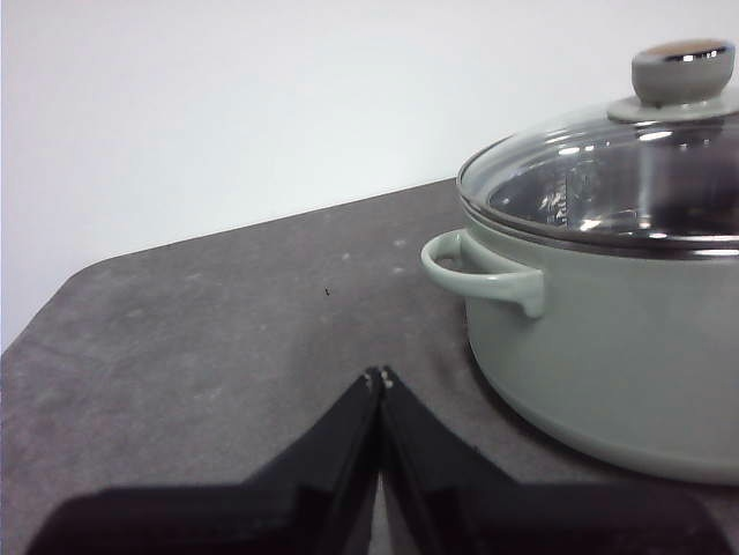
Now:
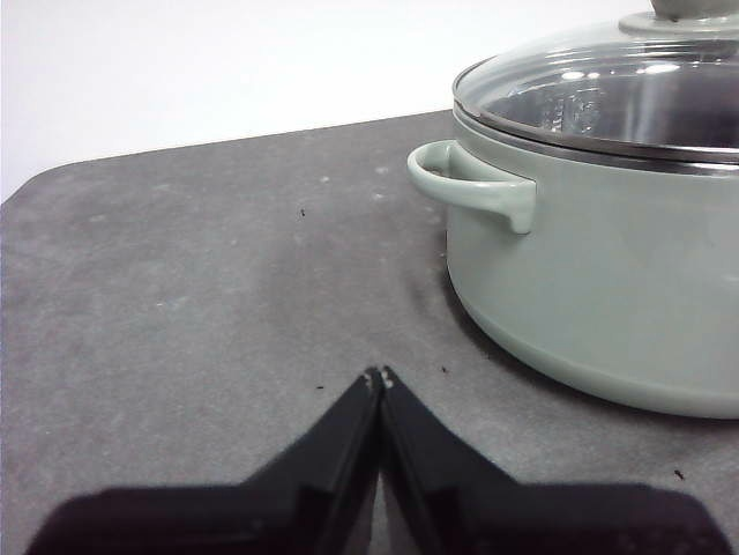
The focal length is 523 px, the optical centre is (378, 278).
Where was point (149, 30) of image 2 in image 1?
[175, 133]
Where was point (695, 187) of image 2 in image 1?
[694, 272]
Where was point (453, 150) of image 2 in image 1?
[463, 240]
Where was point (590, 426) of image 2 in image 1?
hidden
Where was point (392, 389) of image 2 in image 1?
on the gripper
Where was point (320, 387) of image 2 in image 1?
hidden
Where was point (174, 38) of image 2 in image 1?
[199, 137]
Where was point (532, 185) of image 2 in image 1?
[541, 275]
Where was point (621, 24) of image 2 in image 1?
[609, 114]
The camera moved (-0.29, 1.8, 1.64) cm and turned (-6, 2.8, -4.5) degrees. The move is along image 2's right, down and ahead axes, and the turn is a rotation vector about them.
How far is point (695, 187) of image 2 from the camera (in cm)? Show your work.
Match in image 1: (694, 272)
Lens distortion: small
Corrected for the turn = (694, 272) rotated by (6, -2.8, 4.5) degrees = (663, 241)
Disparity in y = 241 - 187 = 54 px
Pixels from centre = 241 - 278 = -37 px
Depth = (focal length * move down - pixels from centre * move ahead) / disparity = (523 * 1.8 - (-37) * 1.64) / 54 = (941.4 - (-60.68)) / 54 = 1002.08 / 54 = 18.6 cm
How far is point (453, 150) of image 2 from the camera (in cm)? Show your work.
Match in image 1: (463, 240)
Lens distortion: small
Corrected for the turn = (463, 240) rotated by (6, -2.8, 4.5) degrees = (443, 191)
Disparity in y = 191 - 150 = 41 px
Pixels from centre = 191 - 278 = -87 px
Depth = (focal length * move down - pixels from centre * move ahead) / disparity = (523 * 1.8 - (-87) * 1.64) / 41 = (941.4 - (-142.68)) / 41 = 1084.08 / 41 = 26.4 cm
